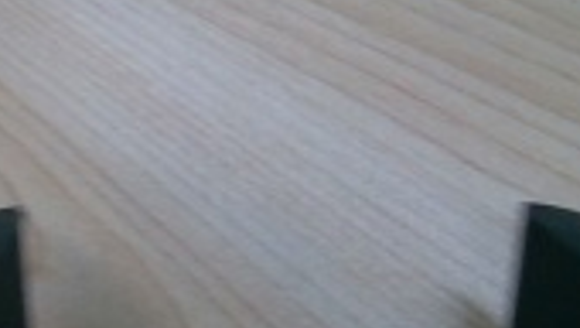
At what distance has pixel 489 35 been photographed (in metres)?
0.143

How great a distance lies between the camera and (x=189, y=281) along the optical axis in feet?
0.373

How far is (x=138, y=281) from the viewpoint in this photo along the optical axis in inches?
4.46

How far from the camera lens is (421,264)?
0.118 metres

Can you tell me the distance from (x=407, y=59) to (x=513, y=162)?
2.6 centimetres

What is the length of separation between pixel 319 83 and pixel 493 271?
0.044 metres

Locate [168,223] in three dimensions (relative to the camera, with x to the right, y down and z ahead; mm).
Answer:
(-20, 10, 119)

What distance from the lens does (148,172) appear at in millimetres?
123

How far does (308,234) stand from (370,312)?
0.016m

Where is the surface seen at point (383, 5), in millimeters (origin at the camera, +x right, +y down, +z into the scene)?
(17, -30, 145)

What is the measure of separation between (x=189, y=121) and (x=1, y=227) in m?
0.049

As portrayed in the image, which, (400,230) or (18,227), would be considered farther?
(400,230)

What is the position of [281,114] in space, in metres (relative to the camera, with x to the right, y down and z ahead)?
(-0.002, -0.009, 0.131)

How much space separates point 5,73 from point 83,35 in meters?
0.016

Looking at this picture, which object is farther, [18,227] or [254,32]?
[254,32]

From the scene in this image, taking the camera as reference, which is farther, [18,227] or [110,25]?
[110,25]

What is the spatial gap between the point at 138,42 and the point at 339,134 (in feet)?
0.135

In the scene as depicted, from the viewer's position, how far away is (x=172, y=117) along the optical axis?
129 mm

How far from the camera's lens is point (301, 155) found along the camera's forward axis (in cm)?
12.7

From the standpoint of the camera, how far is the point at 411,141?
0.425 feet

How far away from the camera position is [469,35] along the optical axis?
142 mm
